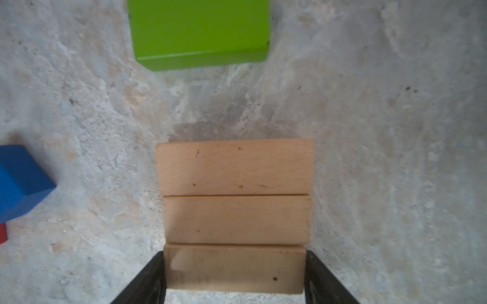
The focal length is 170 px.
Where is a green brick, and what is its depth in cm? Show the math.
Location: (200, 31)
Edge pixels: (131, 35), (270, 35)
Apparent size = 270 - 131 = 139 px
Physical size ≈ 6.0 cm
Distance = focal length * physical size / apparent size = 170 * 6.0 / 139 = 7.3 cm
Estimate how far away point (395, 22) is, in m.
0.08
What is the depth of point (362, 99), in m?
0.09
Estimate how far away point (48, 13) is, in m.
0.09
